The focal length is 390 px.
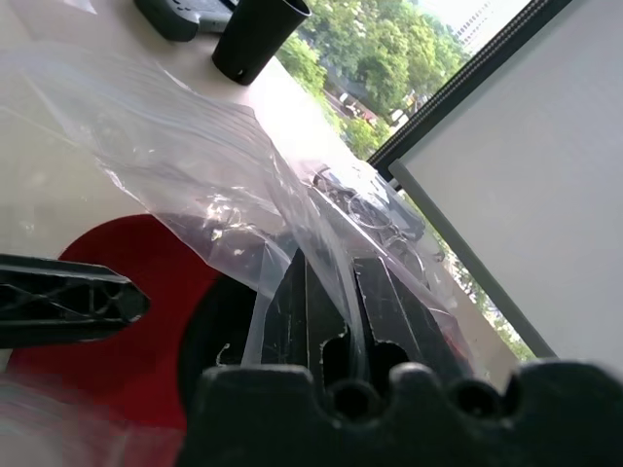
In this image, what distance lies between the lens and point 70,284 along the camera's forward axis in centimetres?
10.1

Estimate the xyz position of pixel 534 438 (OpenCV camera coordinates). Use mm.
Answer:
(25, 23, 43)

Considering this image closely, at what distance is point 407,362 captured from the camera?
6.8cm

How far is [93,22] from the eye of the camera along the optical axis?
34.5cm

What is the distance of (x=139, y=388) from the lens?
146 millimetres

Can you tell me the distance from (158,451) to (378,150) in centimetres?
70.4

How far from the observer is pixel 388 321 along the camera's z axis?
0.070 m

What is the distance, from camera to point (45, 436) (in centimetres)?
13.5

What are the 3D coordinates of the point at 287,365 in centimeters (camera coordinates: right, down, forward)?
(-0.4, 2.5, 6.9)

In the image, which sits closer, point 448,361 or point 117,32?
point 448,361

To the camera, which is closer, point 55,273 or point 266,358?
point 266,358

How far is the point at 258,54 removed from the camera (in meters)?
0.431

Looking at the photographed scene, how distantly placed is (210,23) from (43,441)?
1.479ft

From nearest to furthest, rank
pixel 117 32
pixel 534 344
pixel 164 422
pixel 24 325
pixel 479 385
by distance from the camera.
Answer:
pixel 479 385 < pixel 24 325 < pixel 164 422 < pixel 117 32 < pixel 534 344

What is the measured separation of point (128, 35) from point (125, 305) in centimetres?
35.4

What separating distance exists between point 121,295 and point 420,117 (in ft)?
2.319

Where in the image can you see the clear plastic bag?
[184, 164]

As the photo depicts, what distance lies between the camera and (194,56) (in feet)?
1.423
